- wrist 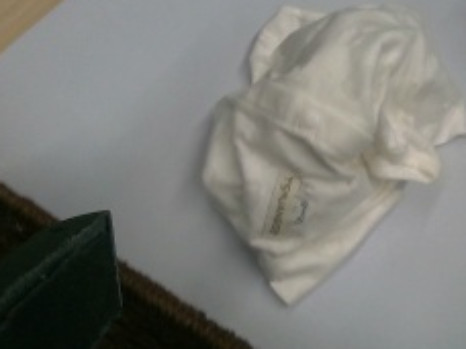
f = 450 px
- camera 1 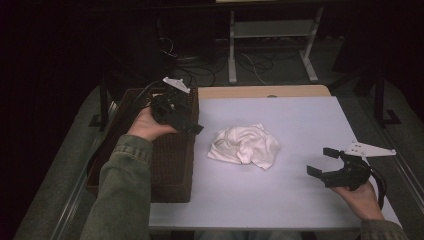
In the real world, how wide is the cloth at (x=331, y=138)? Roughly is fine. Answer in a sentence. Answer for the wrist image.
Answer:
In reality, the cloth at (x=331, y=138) is 17 cm wide.
